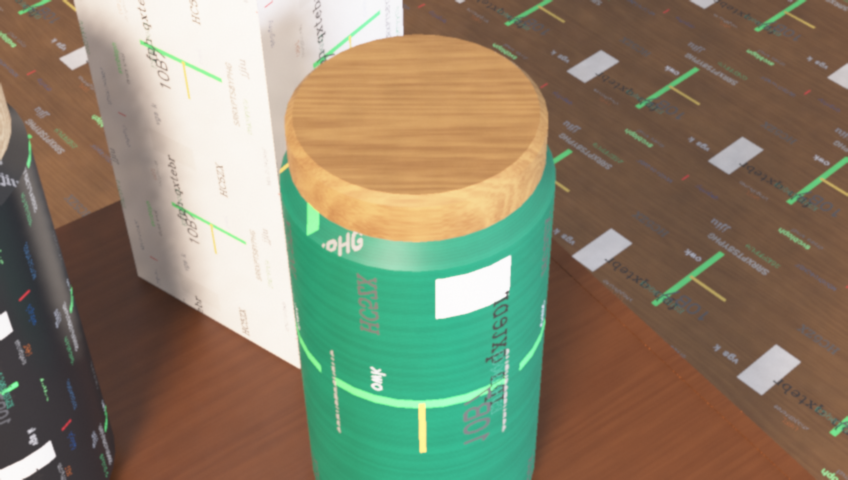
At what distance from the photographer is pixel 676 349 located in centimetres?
108.7

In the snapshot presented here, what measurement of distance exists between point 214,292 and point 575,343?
0.124 meters

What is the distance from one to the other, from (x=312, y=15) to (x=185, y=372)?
14.3 centimetres

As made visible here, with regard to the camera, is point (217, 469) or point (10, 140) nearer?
point (10, 140)

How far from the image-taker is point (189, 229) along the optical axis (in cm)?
44.9

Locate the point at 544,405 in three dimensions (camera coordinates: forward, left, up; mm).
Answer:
(450, -39, -54)

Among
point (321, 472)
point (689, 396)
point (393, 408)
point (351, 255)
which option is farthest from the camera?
point (689, 396)

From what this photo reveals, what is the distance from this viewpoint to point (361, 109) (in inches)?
13.03

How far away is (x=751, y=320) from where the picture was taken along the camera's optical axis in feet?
3.633

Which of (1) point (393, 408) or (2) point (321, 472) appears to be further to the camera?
(2) point (321, 472)

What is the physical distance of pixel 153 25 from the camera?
390 millimetres

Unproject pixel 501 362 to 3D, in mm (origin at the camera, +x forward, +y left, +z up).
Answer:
(356, -20, -32)

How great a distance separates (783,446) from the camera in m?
1.020

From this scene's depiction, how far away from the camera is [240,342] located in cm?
47.0

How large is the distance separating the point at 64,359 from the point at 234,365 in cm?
9.3

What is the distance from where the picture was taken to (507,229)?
326 mm

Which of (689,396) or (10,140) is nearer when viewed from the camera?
(10,140)

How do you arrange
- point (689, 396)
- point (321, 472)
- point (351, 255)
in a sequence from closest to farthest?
1. point (351, 255)
2. point (321, 472)
3. point (689, 396)

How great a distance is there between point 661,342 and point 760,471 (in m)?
0.058

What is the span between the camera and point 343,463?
388 millimetres

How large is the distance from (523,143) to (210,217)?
0.147 m

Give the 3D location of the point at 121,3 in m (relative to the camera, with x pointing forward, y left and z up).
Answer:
(0.393, 0.086, 0.068)

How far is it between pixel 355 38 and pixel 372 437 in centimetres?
11.7
